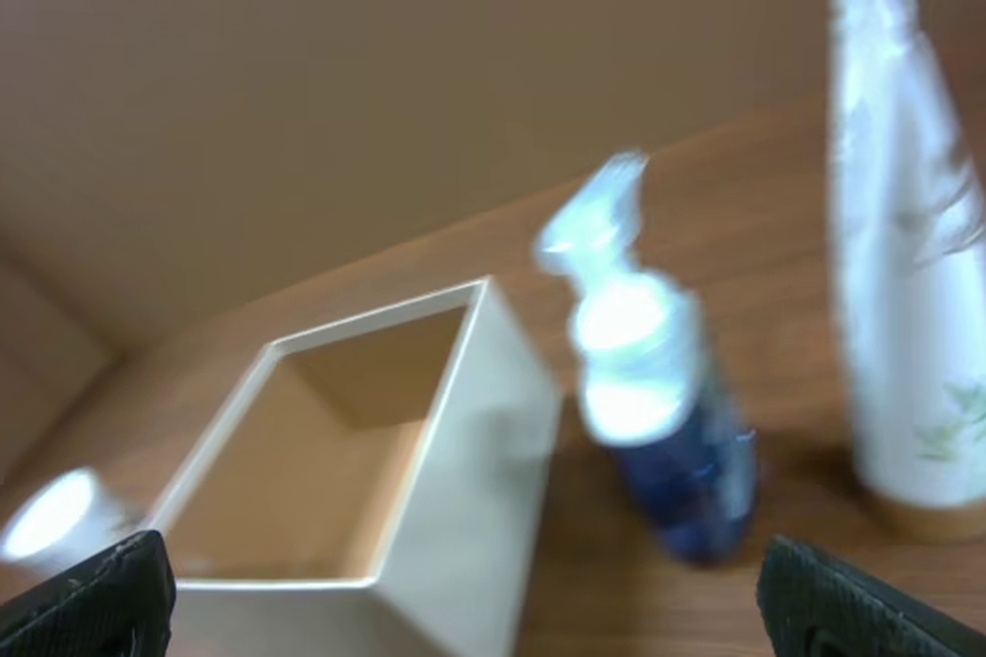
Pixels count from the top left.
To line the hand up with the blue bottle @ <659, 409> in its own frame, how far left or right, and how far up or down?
Right 63 mm, then down 44 mm.

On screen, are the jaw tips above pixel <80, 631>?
Yes.

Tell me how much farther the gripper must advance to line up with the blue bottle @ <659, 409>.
Around 119 mm.

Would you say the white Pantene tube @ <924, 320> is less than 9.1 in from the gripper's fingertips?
Yes.

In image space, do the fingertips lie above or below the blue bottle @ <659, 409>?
Below.

